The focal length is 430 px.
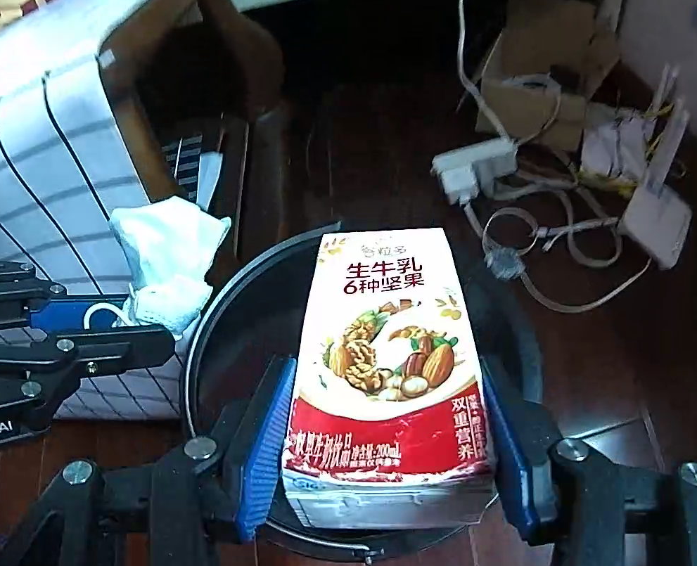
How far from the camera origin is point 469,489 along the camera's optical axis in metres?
0.092

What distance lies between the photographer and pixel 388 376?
11.2 cm

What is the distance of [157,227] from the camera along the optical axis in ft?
0.543

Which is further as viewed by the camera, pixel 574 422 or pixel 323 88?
pixel 323 88

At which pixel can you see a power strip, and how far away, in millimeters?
(473, 166), 633 millimeters

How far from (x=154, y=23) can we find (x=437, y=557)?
0.537 m

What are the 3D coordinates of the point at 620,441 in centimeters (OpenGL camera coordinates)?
(32.1, -19.8, -42.0)

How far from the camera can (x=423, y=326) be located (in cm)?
12.3

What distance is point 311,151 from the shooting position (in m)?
0.787

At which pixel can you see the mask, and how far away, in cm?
(167, 261), 16.9 cm

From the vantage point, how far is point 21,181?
209 millimetres

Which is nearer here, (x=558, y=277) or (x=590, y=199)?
(x=558, y=277)

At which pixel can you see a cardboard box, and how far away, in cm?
(540, 64), 77.4 cm

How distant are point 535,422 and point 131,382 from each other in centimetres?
39.7

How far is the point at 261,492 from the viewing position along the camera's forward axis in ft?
0.269

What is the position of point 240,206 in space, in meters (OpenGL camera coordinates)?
(-0.157, 0.109, -0.608)

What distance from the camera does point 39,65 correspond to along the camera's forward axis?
19.1 cm

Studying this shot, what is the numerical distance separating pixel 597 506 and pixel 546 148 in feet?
2.487

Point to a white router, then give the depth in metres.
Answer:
(656, 219), 0.534 metres

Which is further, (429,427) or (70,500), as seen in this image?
(429,427)

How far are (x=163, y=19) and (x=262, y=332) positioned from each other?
0.260 m
